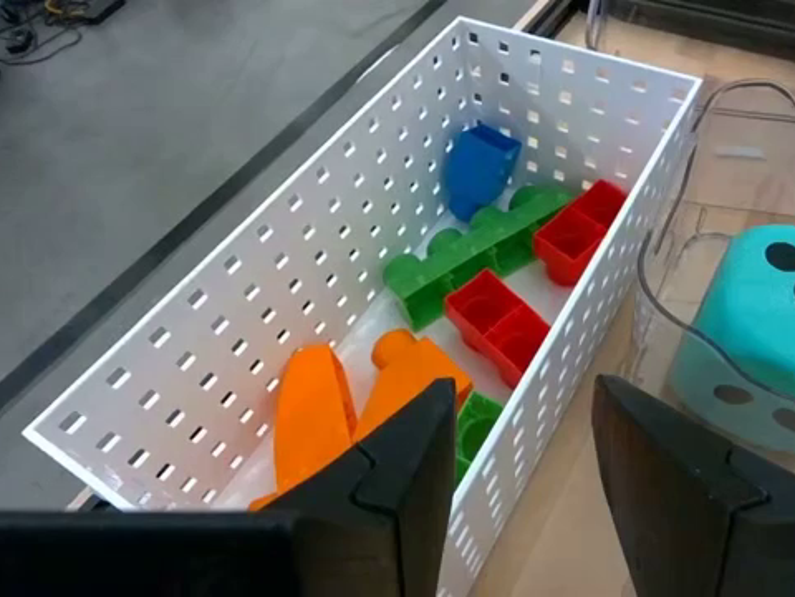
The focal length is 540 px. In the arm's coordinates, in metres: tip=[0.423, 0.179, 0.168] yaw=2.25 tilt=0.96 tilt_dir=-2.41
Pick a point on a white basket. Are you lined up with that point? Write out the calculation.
White basket: pixel (279, 267)
Where the gripper would land if lowered straight down: (528, 557)
Gap right in the picture ≈ -0.112 m
Gap up in the picture ≈ 0.111 m
Picture right, in the arm's axes = (cos(yaw), sin(yaw)) = (cos(2.25), sin(2.25)) = (-0.628, 0.778)
Picture up, in the arm's axes = (-sin(yaw), cos(yaw)) = (-0.778, -0.628)
Move = gap right × picture right + gap up × picture up = -0.112 × (-0.628, 0.778) + 0.111 × (-0.778, -0.628) = (-0.016, -0.157) m
Goal = tip + move = (0.423, 0.179) + (-0.016, -0.157) = (0.407, 0.022) m
Length of the move = √((-0.016)² + (-0.157)²) = 0.158 m
Lined up (within 0.02 m)? 0.158 ≥ 0.02, so no
